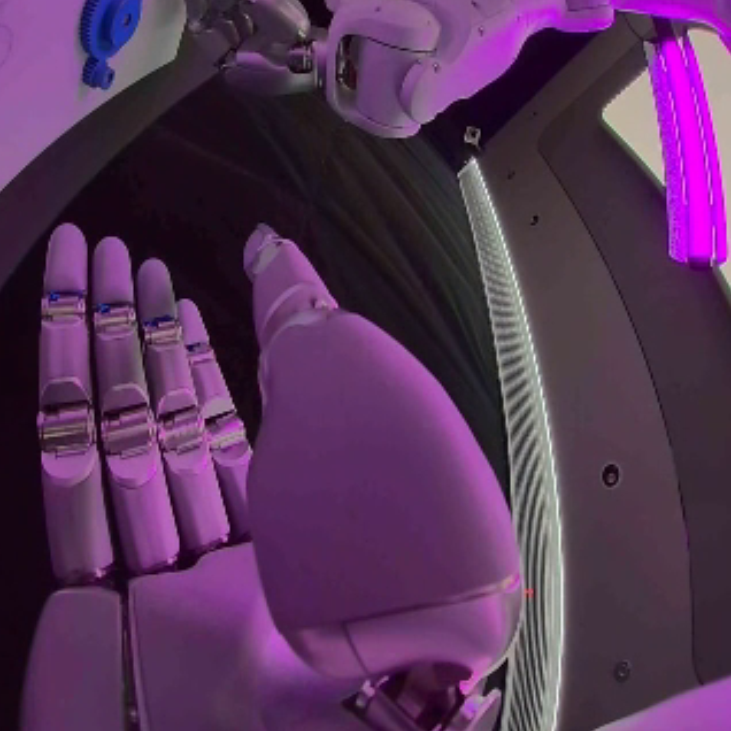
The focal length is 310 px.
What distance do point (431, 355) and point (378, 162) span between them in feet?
2.654

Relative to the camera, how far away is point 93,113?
0.164 metres

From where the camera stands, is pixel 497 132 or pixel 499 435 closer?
pixel 499 435

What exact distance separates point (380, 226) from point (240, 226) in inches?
25.48

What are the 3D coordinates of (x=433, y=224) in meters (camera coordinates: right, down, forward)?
(0.389, -0.607, 1.634)

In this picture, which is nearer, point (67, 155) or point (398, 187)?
point (67, 155)

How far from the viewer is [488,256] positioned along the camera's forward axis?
1994mm

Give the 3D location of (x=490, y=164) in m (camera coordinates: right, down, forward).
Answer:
(1.113, -1.312, 2.346)

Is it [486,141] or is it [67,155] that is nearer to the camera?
[67,155]

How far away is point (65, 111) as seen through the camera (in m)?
0.125

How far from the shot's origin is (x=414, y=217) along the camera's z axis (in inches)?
58.63

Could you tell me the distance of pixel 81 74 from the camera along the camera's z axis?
0.121 metres

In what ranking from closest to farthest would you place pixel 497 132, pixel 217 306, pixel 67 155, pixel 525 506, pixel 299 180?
pixel 67 155
pixel 217 306
pixel 299 180
pixel 525 506
pixel 497 132

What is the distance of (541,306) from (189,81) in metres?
1.794

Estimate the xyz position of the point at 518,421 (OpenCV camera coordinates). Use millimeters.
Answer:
(779, 222, 1496)

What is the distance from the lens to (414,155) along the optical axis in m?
1.850

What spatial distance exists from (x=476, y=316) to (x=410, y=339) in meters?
0.727

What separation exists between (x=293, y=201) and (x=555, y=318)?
142.7 centimetres

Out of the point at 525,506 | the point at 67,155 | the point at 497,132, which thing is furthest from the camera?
the point at 497,132

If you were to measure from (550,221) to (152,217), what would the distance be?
81.98 inches

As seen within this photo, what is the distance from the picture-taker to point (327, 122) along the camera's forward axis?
120.4cm

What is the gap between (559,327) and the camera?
1.512m

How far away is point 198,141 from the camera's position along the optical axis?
67.3 cm
